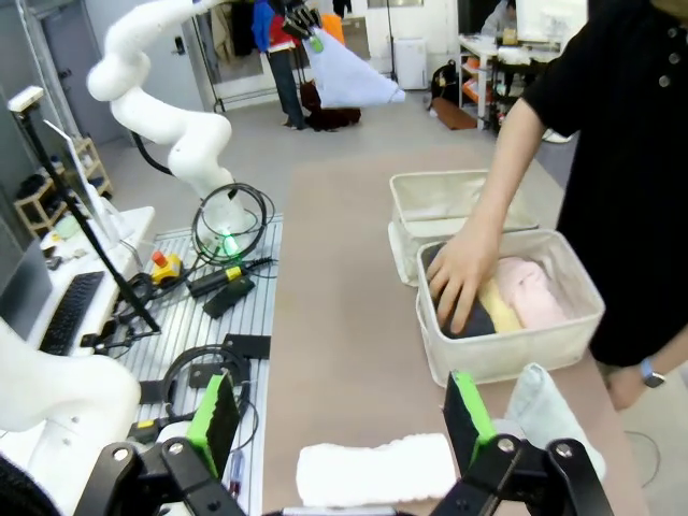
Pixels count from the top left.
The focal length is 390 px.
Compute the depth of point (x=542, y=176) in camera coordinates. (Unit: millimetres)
2547 millimetres.

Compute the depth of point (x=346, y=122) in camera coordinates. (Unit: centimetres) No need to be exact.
354 centimetres.

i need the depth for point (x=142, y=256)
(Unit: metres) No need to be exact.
1.20 metres.

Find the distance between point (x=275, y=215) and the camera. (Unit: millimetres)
1295 millimetres.

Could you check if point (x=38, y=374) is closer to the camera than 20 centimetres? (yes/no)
No.

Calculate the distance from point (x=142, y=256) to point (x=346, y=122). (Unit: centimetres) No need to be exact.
279 centimetres.

